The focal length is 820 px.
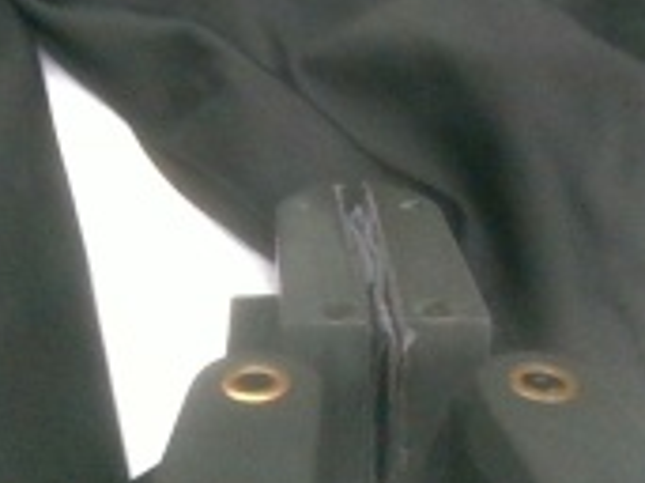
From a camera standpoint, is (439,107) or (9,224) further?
(439,107)

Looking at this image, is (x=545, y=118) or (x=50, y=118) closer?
(x=50, y=118)

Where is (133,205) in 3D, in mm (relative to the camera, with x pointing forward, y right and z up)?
(117, -28, 5)

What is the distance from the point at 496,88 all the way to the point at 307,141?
0.045 m

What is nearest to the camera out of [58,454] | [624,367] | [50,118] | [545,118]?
[58,454]

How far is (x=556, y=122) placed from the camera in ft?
0.552

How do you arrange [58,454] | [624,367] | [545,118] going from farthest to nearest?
[545,118], [624,367], [58,454]

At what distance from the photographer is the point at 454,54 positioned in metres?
0.160

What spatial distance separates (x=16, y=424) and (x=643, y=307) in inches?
4.42

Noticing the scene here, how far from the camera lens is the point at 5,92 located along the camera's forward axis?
0.120 metres

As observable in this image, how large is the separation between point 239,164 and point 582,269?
6.7 centimetres

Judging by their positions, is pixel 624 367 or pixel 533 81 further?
pixel 533 81

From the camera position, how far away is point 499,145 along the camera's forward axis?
0.156 m

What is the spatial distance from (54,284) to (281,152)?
45 millimetres

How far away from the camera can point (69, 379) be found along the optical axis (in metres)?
0.101

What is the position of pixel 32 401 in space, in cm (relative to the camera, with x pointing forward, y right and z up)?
(9.9, -3.6, -2.0)

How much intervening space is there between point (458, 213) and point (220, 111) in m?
0.048

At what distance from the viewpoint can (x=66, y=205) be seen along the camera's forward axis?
0.369 feet

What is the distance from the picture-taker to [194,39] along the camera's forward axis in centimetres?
13.7

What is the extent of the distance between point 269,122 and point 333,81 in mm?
22

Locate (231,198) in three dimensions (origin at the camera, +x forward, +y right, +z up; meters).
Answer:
(0.125, -0.014, 0.007)

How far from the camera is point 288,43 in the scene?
154 mm

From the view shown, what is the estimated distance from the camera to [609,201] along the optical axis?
166mm
